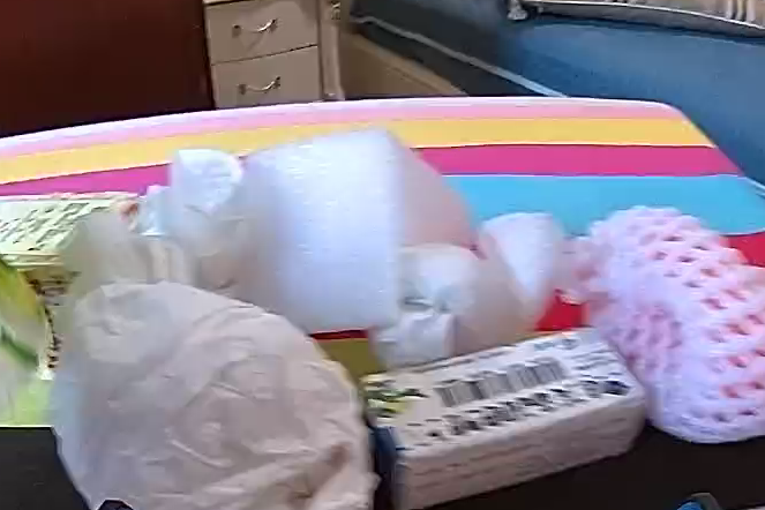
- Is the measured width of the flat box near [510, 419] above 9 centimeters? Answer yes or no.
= no
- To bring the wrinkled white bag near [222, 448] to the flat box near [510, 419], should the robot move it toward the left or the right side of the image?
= right
